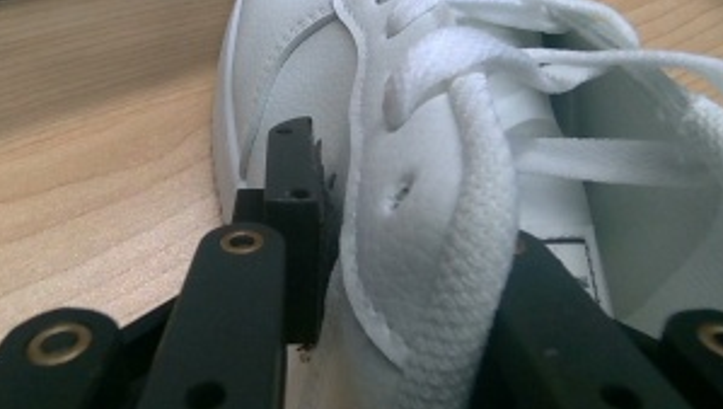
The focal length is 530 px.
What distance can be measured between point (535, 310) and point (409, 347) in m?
0.017

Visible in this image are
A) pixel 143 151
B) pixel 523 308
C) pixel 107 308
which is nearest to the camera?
pixel 523 308

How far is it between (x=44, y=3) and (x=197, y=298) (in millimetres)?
164

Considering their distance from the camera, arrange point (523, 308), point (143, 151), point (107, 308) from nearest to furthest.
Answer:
point (523, 308), point (107, 308), point (143, 151)

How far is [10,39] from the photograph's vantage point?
16.2 centimetres

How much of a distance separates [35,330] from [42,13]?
0.156 m

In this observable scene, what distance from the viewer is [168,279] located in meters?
0.147

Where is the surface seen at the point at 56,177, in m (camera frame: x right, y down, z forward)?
(-0.091, -0.008, 0.149)

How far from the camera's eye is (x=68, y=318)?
0.200 feet

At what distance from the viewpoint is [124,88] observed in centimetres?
16.7

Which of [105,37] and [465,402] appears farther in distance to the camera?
[105,37]

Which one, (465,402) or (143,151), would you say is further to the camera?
(143,151)

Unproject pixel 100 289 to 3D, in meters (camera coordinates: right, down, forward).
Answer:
(-0.072, 0.024, 0.140)

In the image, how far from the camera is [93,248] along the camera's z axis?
0.472ft

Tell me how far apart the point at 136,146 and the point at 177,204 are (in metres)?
0.024

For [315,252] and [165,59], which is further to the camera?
[165,59]

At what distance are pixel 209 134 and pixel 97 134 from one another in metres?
0.035

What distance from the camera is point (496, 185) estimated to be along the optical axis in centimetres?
7.2

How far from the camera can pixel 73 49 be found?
0.167 metres

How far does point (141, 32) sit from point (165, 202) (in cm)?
6.7

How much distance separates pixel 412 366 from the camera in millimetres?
72

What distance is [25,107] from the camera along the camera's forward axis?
0.506 ft

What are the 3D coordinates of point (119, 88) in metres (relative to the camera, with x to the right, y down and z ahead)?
(-0.081, -0.039, 0.166)
